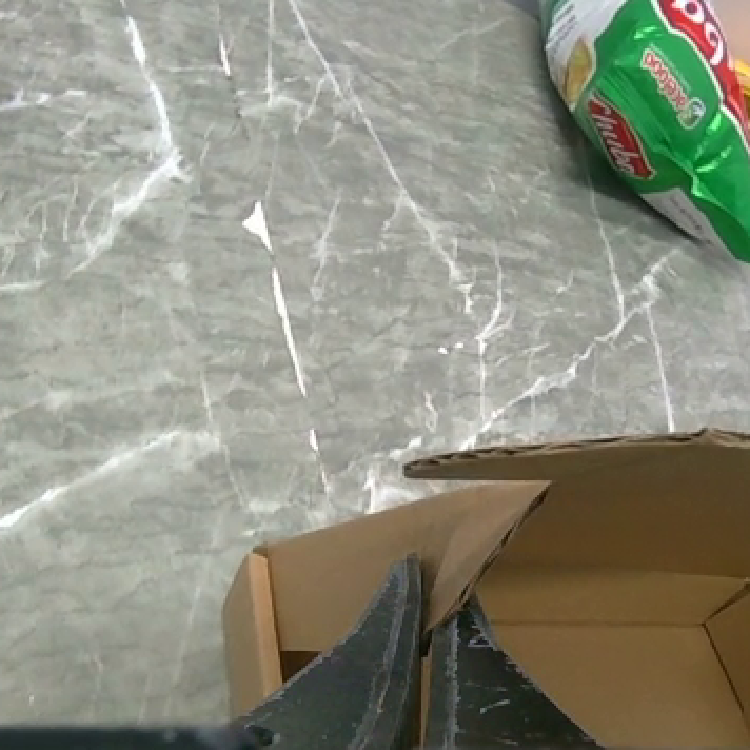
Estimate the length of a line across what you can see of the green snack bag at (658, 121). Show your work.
True size ~ 8.8 cm
Edges: (592, 138), (742, 101)
Size in pixels = sqrt((742 - 592)**2 + (138 - 101)**2) = 154 px
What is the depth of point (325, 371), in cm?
31.0
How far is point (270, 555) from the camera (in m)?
0.208
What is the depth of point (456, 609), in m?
0.120
